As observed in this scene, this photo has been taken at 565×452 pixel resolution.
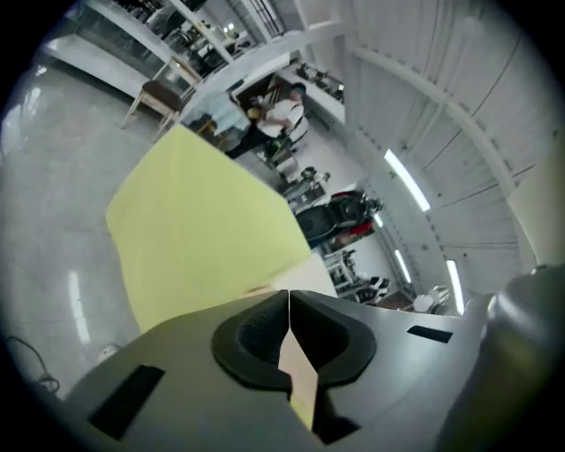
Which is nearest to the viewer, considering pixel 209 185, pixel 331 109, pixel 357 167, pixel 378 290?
pixel 209 185

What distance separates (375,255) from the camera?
464.8 centimetres

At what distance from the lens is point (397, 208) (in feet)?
9.811

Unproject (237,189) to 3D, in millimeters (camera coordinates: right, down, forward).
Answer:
(-120, -86, 310)

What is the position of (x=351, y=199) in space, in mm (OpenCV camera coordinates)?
(675, -253, 1280)

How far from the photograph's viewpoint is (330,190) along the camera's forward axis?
386.2cm

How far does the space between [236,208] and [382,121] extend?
121.84 inches

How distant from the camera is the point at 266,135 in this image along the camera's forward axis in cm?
167.9

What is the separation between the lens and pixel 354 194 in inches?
51.26

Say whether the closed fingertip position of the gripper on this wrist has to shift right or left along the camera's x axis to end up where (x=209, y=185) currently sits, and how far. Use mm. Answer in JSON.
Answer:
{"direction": "left", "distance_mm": 152}

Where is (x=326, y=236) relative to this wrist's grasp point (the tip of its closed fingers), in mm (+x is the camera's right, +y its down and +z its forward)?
(426, 72, 1295)

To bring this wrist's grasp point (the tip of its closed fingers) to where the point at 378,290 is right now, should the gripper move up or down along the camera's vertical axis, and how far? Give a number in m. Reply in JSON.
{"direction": "down", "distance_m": 1.092}

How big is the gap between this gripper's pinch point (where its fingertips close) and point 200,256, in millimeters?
134

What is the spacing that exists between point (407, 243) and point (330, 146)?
3.898 meters

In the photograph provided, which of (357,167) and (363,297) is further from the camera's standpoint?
(357,167)

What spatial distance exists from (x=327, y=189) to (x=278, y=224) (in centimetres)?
381.9

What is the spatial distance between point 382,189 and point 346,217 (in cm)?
310.8

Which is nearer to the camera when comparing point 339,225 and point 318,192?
point 339,225

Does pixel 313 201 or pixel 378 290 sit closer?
pixel 378 290

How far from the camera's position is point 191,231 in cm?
16.1

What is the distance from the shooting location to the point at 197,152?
22.2 cm

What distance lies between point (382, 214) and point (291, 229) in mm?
4680

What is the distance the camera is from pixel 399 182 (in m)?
2.390

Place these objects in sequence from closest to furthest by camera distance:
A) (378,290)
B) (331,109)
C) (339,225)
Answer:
1. (339,225)
2. (378,290)
3. (331,109)

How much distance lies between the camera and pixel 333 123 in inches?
151.93

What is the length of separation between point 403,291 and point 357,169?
4906 millimetres

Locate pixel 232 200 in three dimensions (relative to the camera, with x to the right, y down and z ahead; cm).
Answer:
(-11.6, -5.2, 27.5)
